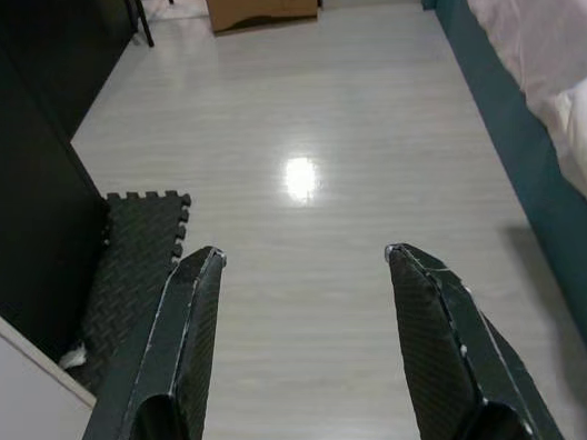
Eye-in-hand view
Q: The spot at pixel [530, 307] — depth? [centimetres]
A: 90.9 centimetres
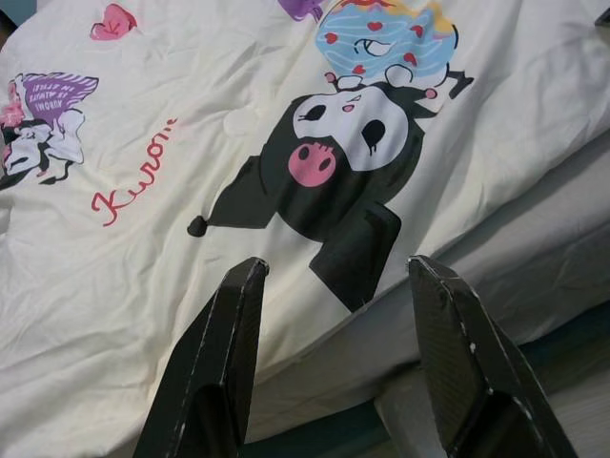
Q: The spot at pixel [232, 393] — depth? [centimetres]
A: 7.1 centimetres
